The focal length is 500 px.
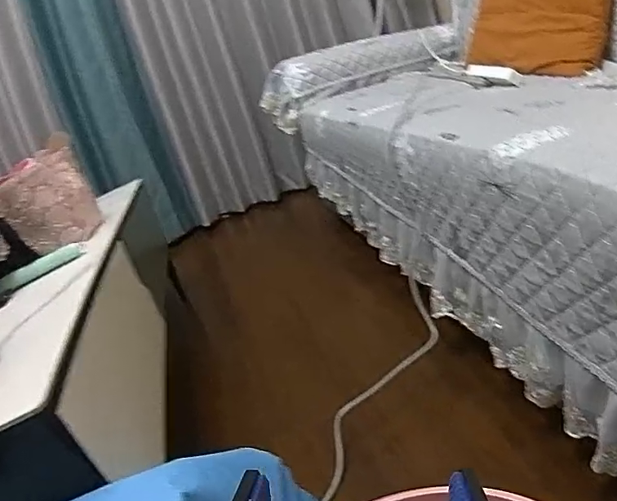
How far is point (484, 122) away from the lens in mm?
730

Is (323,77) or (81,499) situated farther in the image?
(323,77)

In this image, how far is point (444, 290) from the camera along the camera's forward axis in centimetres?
86.4

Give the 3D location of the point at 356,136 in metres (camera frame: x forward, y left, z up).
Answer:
(1.079, -0.099, 0.252)

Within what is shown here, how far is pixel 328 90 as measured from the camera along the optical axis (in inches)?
64.27

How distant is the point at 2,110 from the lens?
6.029ft

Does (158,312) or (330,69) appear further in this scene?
(330,69)

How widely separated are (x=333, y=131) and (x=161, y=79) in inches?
42.87

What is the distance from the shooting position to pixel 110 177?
200.6 cm

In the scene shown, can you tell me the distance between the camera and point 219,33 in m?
1.986

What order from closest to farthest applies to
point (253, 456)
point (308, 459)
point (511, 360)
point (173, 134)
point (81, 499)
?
point (81, 499) < point (253, 456) < point (511, 360) < point (308, 459) < point (173, 134)

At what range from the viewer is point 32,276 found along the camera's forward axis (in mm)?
747

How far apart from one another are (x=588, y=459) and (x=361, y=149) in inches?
29.69

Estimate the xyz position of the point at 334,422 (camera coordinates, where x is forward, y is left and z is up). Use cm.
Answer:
(83.8, -4.3, -29.8)

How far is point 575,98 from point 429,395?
59.1 centimetres

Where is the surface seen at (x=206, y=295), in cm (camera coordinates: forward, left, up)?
(153.6, 31.8, -13.3)

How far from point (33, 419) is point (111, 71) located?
6.130 ft

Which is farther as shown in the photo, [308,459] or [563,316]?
[308,459]

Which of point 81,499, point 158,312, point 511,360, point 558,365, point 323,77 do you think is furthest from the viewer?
point 323,77

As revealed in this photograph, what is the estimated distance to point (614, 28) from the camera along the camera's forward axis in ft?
3.222

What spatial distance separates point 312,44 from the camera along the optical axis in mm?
2122

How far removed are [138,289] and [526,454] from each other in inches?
27.97

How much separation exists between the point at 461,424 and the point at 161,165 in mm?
1747
